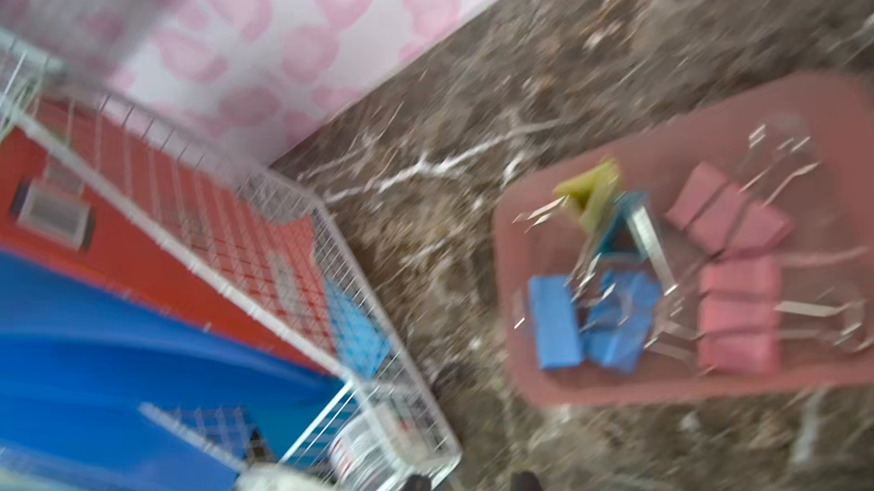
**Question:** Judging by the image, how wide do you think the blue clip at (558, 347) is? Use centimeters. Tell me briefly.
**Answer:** Best guess: 2.6 cm.

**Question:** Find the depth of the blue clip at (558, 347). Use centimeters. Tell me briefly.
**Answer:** 22.2 cm or so.

